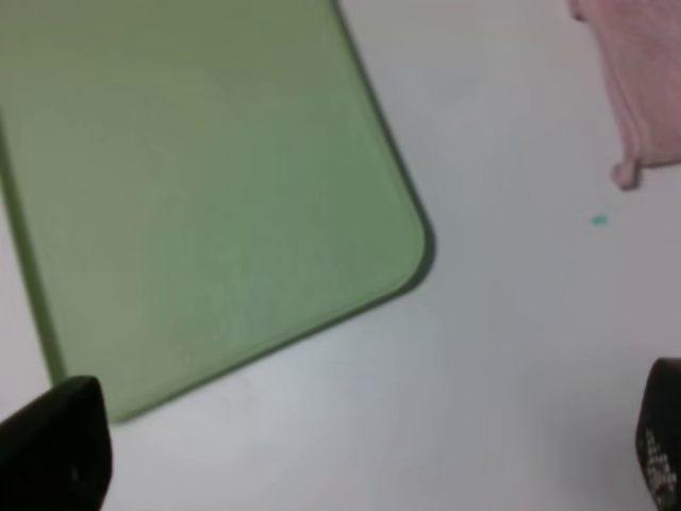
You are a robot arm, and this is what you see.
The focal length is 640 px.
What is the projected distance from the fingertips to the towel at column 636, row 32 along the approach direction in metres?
0.306
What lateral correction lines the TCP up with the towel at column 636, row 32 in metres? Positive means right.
+0.171
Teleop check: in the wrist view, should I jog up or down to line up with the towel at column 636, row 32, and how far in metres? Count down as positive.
-0.048
